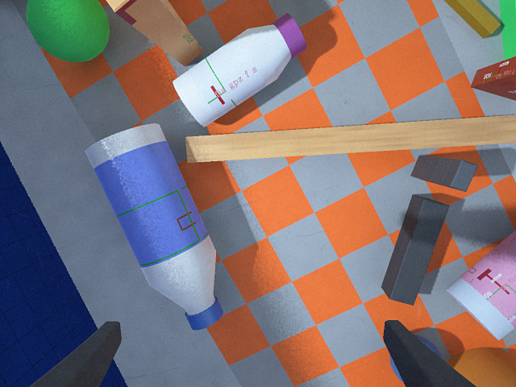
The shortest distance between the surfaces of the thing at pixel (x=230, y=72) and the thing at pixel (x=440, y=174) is 13 cm.
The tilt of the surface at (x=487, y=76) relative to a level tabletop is 90 deg.
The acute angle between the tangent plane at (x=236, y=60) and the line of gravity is 84 deg.
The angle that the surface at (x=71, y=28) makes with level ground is 38 deg.
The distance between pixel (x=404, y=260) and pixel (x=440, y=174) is 8 cm.
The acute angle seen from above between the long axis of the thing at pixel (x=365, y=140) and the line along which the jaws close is 4 deg.
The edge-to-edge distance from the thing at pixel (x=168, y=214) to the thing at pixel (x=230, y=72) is 3 cm.
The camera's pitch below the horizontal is 81 deg.
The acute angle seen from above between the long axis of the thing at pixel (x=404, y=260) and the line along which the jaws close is 76 deg.
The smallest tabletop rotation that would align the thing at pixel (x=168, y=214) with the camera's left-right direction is 67 deg.
